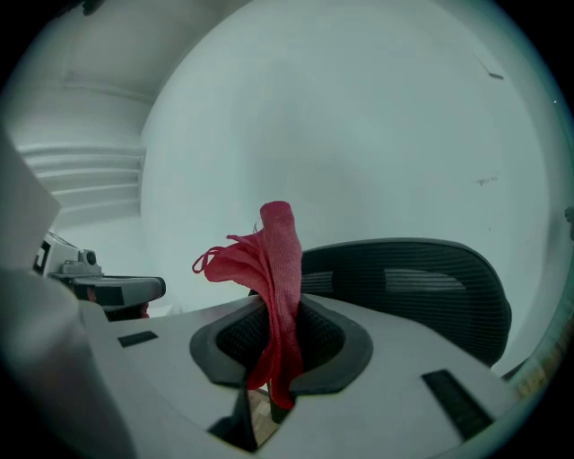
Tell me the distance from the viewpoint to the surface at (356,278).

5.9 inches

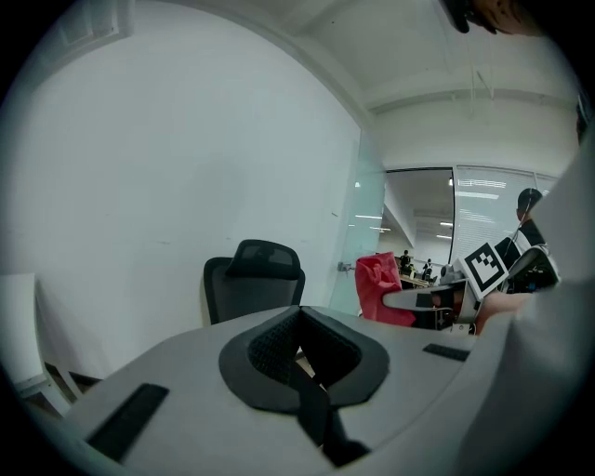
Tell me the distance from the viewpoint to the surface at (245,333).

2.6 inches

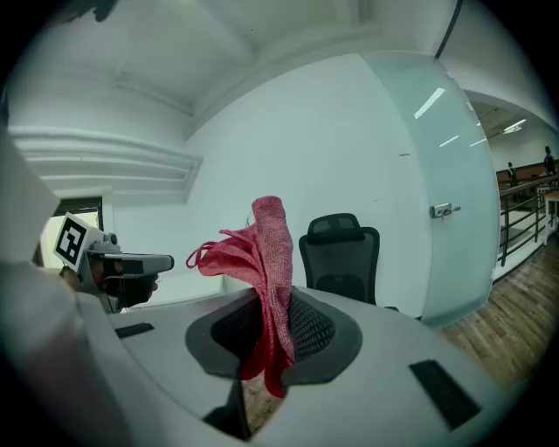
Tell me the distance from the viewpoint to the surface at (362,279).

27.1 inches

